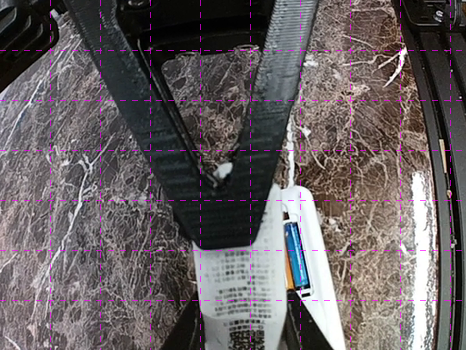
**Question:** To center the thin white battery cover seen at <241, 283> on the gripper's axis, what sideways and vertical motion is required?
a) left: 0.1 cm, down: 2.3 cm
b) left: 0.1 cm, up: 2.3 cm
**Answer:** b

